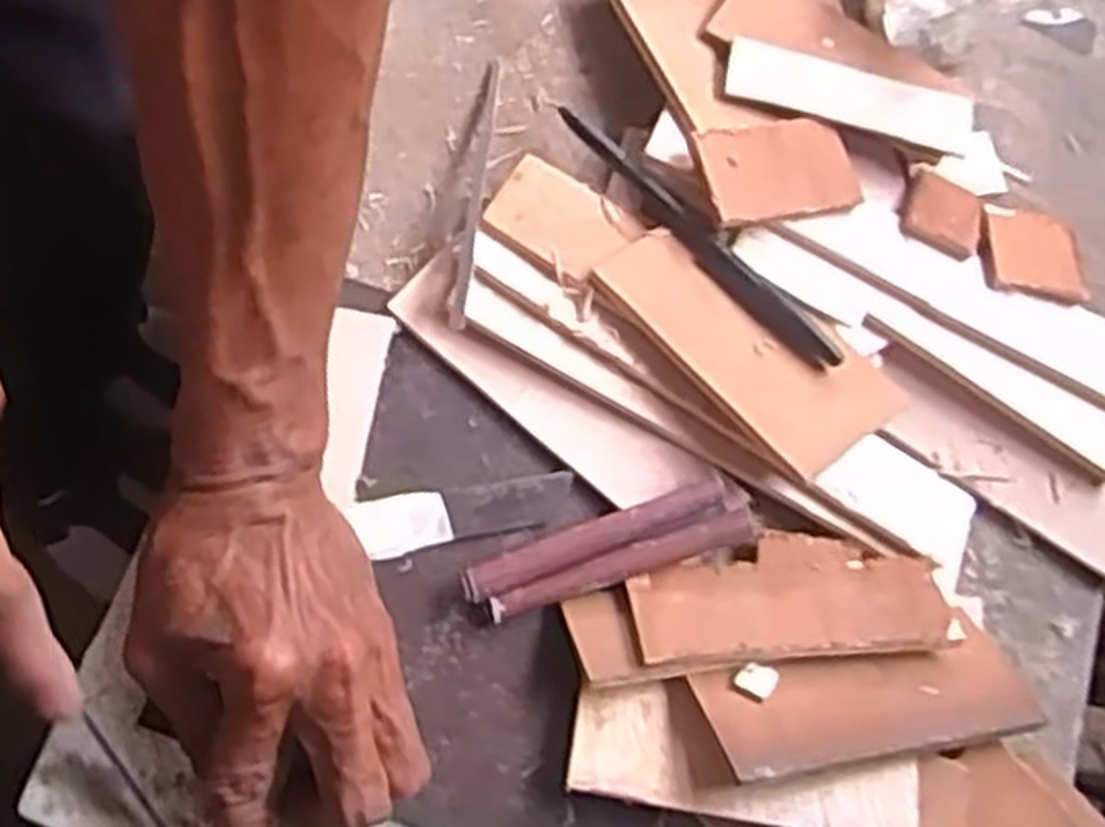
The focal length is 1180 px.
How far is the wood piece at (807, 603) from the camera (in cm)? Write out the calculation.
Edges: (629, 612), (939, 588)
True size ≈ 11.0 cm
Apparent size = √((939 - 629)² + (612 - 588)²) = 311 px
Distance from the camera = focal length × true size / apparent size = 1180 × 11.0 / 311 = 41.7 cm
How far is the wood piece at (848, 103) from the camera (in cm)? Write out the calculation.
Edges: (725, 64), (973, 130)
True size ≈ 10.5 cm
Apparent size = √((973 - 725)² + (130 - 64)²) = 257 px
Distance from the camera = focal length × true size / apparent size = 1180 × 10.5 / 257 = 48.2 cm
